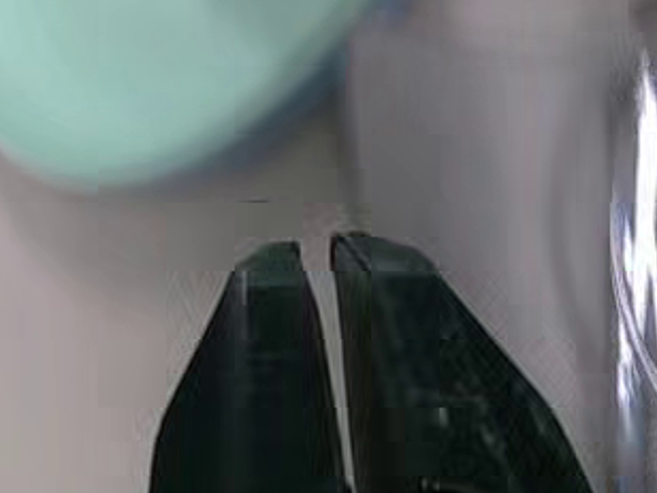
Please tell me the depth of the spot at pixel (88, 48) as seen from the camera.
24.0 cm
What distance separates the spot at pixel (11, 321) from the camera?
27.3 cm
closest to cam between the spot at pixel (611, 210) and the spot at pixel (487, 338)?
The spot at pixel (487, 338)
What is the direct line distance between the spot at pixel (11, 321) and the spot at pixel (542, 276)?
18.5 cm
